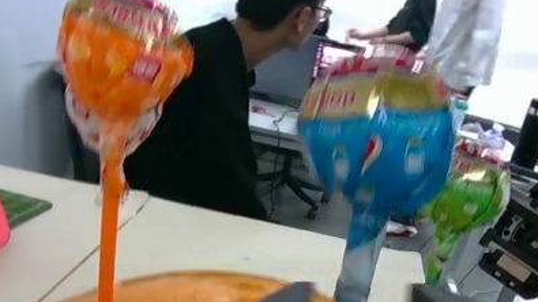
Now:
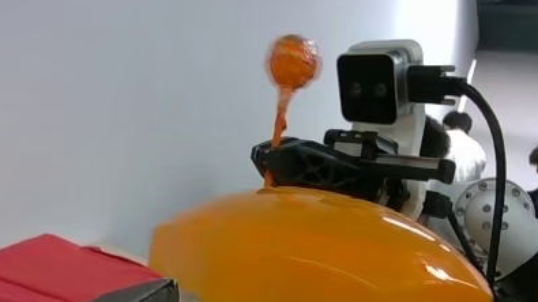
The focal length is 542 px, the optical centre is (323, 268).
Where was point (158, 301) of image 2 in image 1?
on the gripper
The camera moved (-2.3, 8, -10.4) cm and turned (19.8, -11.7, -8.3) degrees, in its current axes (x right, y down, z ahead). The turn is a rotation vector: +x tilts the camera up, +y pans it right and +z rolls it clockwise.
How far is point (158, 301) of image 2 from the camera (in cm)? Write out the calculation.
Same point in image 1: it moves with the camera, so can't triangulate
Estimated depth ~ 9.2 cm
